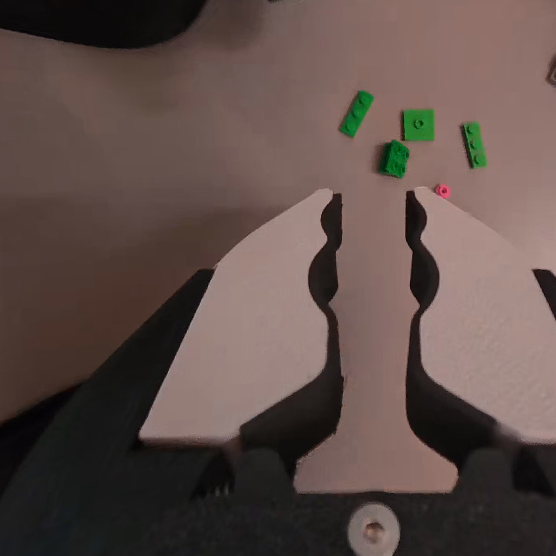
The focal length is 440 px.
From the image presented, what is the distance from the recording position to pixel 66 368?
248mm

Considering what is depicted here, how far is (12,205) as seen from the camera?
0.250 meters

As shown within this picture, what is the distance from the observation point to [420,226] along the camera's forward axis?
0.356 ft

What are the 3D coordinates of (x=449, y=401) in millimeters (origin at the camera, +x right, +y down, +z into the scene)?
(27, 19, 67)

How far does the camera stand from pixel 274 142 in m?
0.227

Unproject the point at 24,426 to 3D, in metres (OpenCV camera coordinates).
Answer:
(-0.105, 0.061, 0.233)

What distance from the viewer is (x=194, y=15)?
0.750 feet

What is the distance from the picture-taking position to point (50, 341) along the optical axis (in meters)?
0.248

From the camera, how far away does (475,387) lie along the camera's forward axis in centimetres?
6.7

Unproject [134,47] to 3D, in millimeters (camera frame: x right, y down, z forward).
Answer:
(-71, -122, 236)

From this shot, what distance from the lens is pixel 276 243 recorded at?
0.105m

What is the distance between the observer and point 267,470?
64 millimetres
